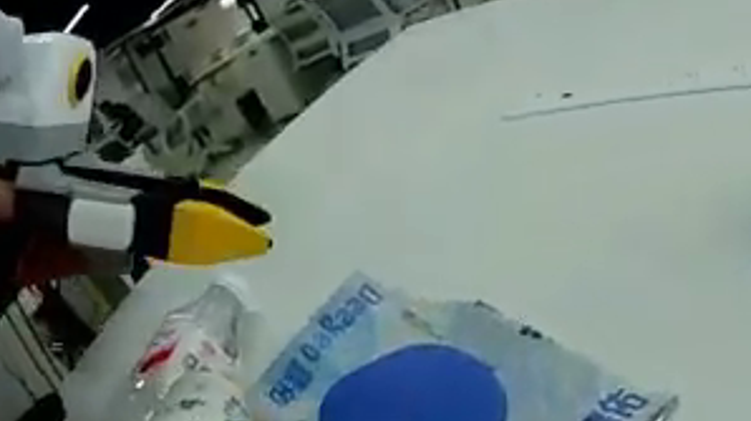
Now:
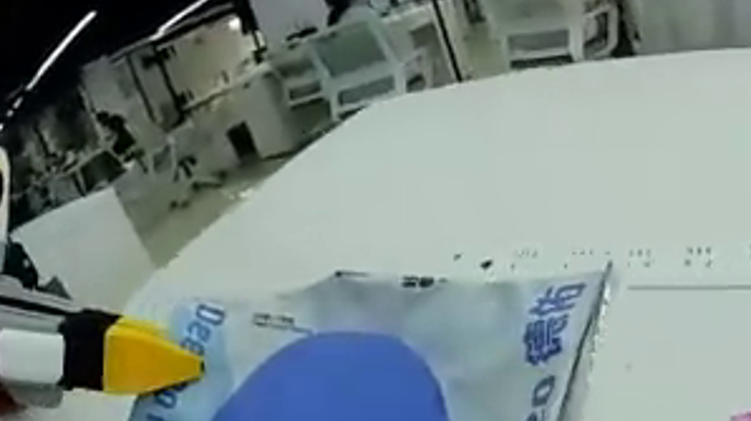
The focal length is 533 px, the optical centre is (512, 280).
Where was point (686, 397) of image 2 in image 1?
[750, 143]
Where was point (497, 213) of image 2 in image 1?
[563, 70]
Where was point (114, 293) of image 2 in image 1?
hidden
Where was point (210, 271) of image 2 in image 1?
[292, 161]
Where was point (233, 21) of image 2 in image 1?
out of view
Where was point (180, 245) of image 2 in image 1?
hidden
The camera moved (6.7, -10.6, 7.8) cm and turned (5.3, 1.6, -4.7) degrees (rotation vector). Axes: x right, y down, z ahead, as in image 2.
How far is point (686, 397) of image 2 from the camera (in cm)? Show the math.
Same point in image 1: (750, 143)
Lens distortion: too large to triangulate
Estimated depth ≈ 25.1 cm
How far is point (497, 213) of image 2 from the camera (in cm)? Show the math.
Same point in image 1: (563, 70)
Lens distortion: too large to triangulate
Estimated depth ≈ 46.4 cm
